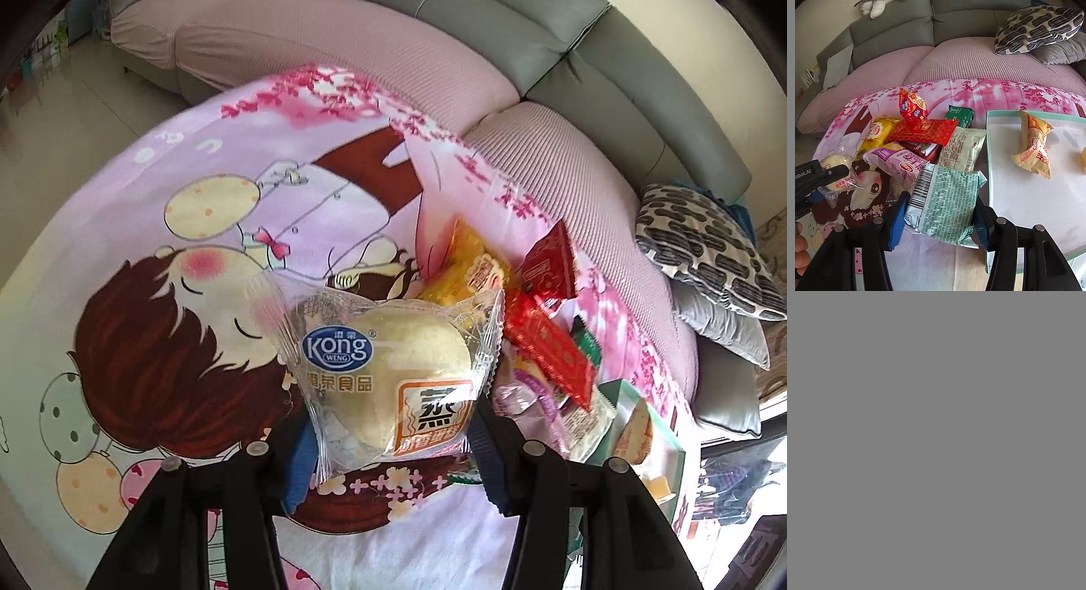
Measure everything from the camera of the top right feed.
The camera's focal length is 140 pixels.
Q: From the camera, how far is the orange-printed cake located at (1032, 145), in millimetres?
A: 144 millimetres
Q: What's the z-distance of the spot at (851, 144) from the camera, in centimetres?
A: 27.9 centimetres
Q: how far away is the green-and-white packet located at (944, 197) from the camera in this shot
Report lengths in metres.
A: 0.097 metres
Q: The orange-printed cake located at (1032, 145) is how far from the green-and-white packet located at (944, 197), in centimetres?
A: 12.8 centimetres
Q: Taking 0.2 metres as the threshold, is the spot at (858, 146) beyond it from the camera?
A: yes
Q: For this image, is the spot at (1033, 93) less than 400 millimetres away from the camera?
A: yes
